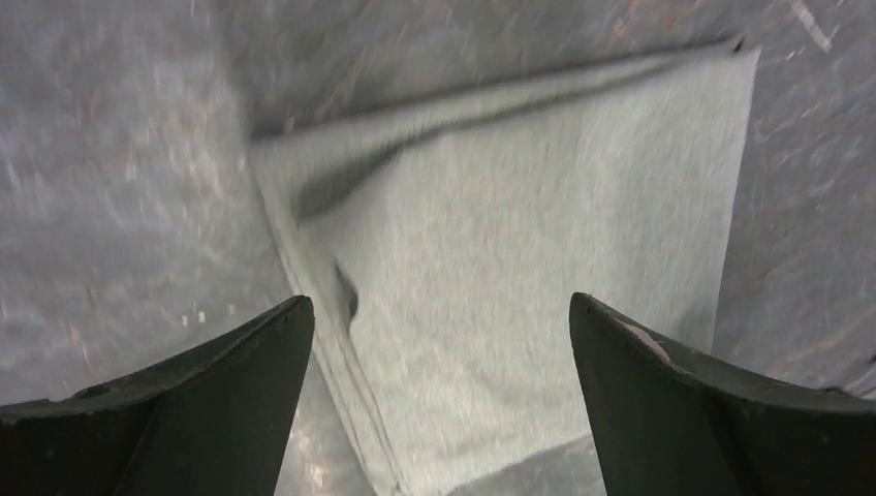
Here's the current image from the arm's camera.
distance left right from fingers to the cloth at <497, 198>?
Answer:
right by 2.9 cm
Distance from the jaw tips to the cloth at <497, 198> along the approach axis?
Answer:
about 8.4 cm
